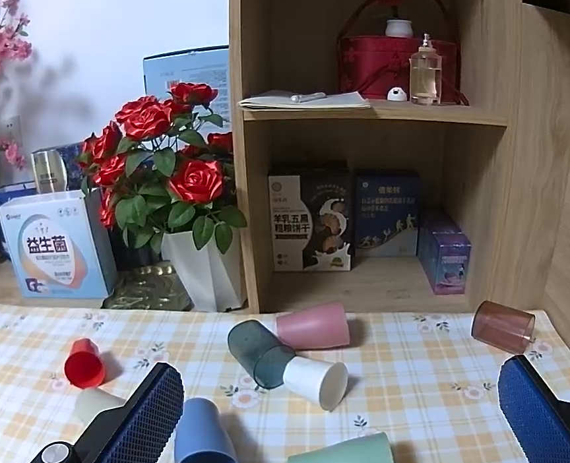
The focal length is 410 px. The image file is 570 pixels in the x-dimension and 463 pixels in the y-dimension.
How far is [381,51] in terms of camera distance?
0.722 meters

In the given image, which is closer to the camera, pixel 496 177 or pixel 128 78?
pixel 496 177

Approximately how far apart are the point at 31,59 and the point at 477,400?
1.345 meters

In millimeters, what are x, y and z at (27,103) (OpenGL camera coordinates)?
(-781, 389, -1000)

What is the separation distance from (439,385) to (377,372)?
0.094m

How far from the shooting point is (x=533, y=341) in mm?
578

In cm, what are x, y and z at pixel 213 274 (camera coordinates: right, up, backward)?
(-12.9, -7.6, -72.1)

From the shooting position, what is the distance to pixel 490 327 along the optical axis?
574mm

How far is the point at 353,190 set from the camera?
0.881m

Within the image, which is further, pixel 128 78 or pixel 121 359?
pixel 128 78

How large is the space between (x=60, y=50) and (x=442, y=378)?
3.930 ft

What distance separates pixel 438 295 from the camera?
0.791 metres

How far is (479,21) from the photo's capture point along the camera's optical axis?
62.2 cm

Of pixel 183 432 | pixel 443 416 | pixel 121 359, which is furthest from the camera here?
pixel 121 359

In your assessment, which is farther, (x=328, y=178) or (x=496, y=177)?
(x=328, y=178)

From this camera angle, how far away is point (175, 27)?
2.948 feet

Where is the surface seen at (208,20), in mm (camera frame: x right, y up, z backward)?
(-197, 511, -887)

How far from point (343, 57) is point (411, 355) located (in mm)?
593

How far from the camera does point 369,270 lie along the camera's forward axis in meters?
0.903

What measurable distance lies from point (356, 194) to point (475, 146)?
11.74 inches

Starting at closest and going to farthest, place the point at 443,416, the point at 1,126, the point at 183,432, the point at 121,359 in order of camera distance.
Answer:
the point at 183,432
the point at 443,416
the point at 121,359
the point at 1,126

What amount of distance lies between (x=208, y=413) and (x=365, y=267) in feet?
1.886

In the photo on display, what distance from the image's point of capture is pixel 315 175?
0.843m
